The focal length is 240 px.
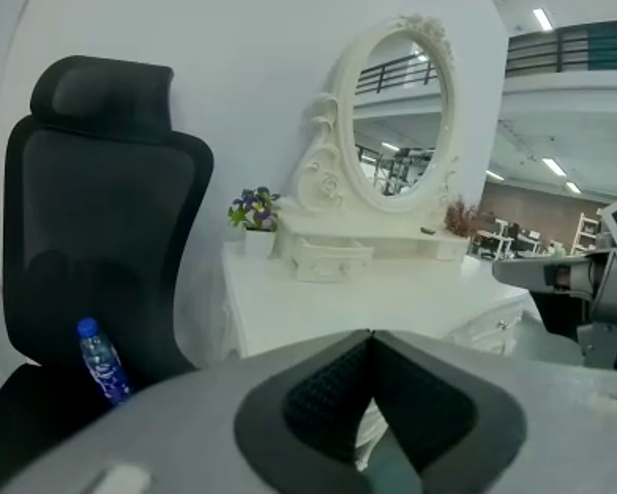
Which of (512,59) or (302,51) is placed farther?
(512,59)

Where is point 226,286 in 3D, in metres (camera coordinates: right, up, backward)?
(-0.151, -0.073, -0.446)

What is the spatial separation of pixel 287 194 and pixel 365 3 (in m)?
0.67

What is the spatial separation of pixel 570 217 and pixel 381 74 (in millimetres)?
5319

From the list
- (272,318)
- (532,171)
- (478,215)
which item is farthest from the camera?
(532,171)

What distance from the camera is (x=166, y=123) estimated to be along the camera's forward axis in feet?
1.39

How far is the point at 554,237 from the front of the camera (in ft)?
10.40

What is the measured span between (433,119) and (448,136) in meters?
0.10

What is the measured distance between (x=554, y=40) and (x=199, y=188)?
13.527 feet

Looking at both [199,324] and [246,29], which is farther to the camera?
[199,324]

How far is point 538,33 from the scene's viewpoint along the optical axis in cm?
141.6

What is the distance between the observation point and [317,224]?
0.59 m

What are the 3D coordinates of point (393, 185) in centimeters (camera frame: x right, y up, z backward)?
(29.8, 21.7, -78.3)

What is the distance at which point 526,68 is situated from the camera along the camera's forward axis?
171.8 cm

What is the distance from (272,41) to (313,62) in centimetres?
12.7

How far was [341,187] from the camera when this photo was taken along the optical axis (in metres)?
0.65

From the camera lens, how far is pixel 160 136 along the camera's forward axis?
44.3cm

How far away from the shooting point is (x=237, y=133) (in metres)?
0.58

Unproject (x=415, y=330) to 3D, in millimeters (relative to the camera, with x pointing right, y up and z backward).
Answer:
(179, -151, -380)

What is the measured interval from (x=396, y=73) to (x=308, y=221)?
60.1cm

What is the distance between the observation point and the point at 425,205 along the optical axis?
2.641 ft

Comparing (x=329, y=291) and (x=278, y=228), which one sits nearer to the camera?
(x=329, y=291)

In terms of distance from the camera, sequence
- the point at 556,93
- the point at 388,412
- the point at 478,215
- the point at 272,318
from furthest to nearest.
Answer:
the point at 556,93 > the point at 478,215 > the point at 272,318 > the point at 388,412
